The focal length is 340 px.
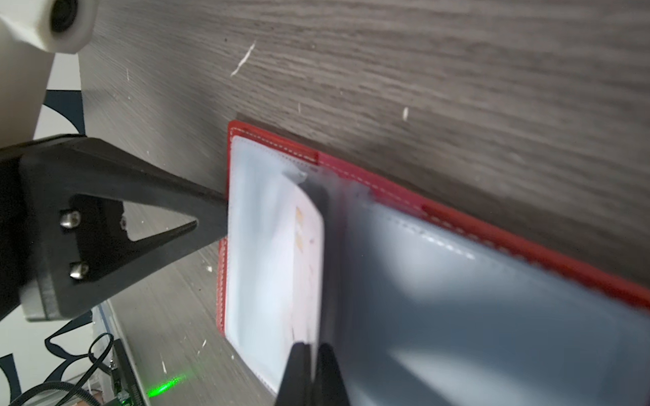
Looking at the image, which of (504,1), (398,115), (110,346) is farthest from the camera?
(110,346)

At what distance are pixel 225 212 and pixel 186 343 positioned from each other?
152 mm

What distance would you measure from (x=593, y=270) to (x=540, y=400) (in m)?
0.029

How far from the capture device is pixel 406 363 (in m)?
0.100

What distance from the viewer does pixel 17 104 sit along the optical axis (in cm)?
13.7

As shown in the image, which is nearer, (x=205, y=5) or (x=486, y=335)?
(x=486, y=335)

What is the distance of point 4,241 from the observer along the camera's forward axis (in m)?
0.127

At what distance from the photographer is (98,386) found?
20.90 inches

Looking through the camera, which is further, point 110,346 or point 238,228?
point 110,346

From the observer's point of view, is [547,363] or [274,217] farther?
[274,217]

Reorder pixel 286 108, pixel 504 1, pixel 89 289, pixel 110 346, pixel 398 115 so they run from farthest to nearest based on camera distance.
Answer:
pixel 110 346 → pixel 89 289 → pixel 286 108 → pixel 398 115 → pixel 504 1

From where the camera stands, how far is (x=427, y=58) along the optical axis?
0.077 metres

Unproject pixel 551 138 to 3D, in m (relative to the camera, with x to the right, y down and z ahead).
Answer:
(0.043, -0.012, 0.064)

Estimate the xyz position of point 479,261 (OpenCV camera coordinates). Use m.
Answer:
(0.034, 0.012, 0.078)

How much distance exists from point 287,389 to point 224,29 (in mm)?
130

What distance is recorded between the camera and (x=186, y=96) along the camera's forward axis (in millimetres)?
182

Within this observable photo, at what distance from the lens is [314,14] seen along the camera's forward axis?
10.0 cm

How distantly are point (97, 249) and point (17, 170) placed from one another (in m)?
0.042

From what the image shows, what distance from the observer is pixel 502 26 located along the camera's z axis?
0.212ft

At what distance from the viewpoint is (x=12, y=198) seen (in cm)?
12.2

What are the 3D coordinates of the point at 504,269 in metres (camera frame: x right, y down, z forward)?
(0.038, 0.013, 0.075)

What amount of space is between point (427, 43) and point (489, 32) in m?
0.014

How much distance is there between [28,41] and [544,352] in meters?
0.185
